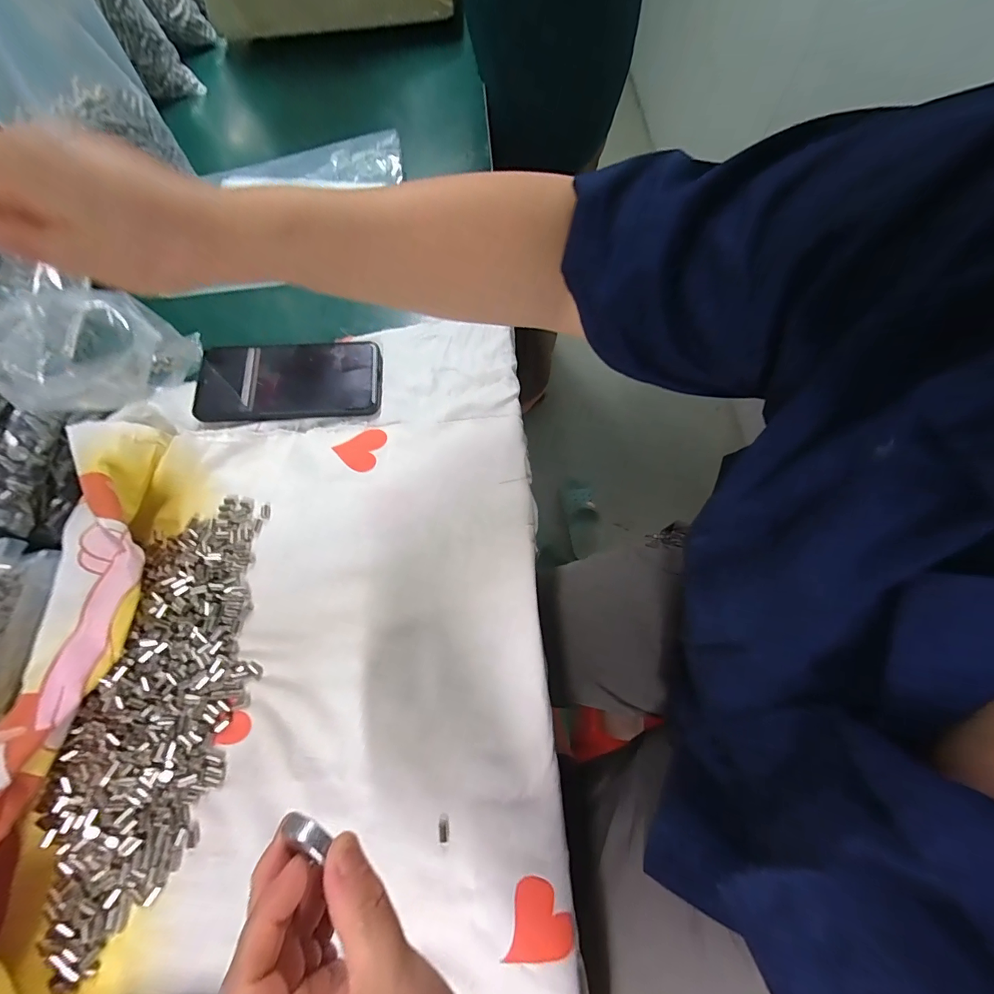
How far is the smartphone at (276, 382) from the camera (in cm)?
40.4
